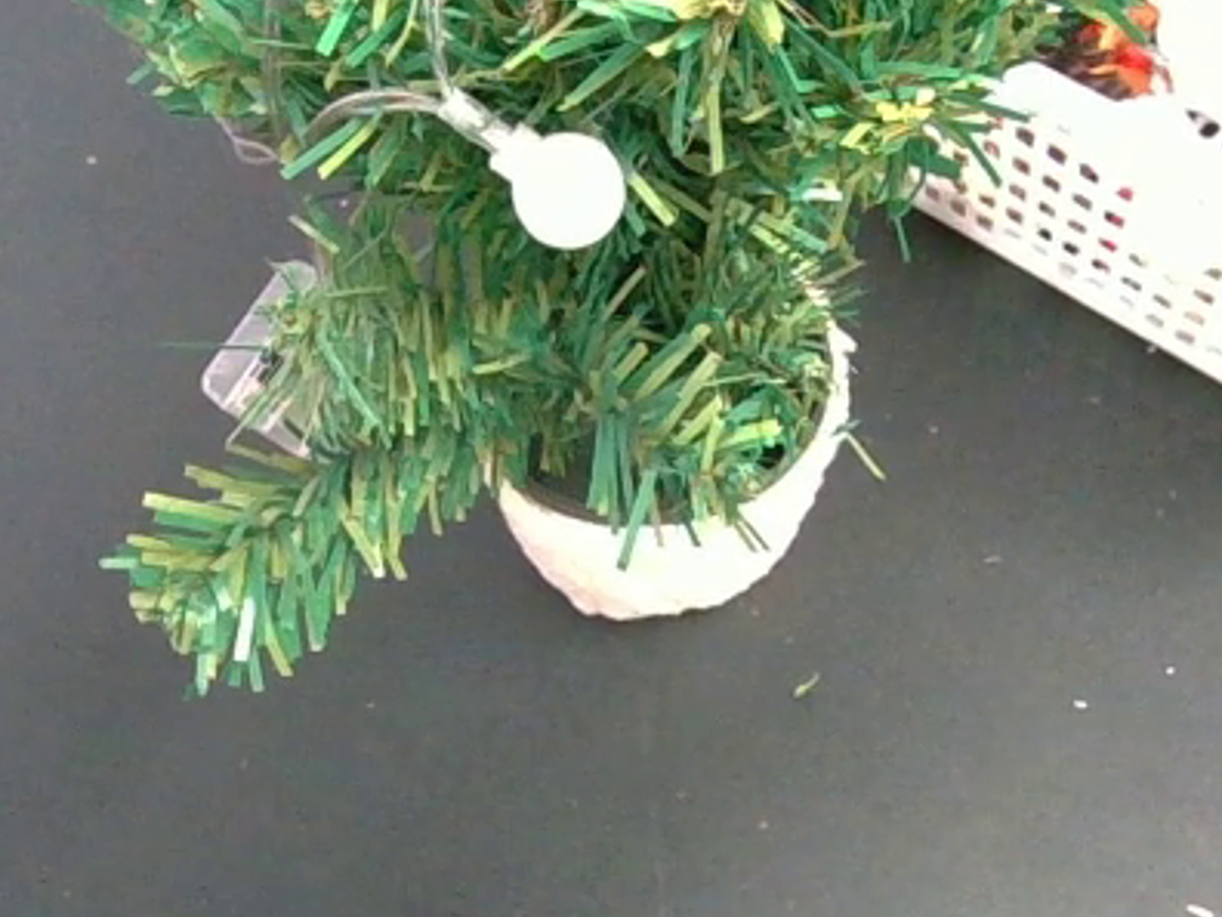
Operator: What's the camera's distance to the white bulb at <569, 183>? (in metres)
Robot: approximately 0.17 m
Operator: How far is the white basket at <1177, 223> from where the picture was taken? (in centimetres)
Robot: approximately 33 cm
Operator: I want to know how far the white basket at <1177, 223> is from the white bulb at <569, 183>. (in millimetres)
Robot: approximately 229 mm
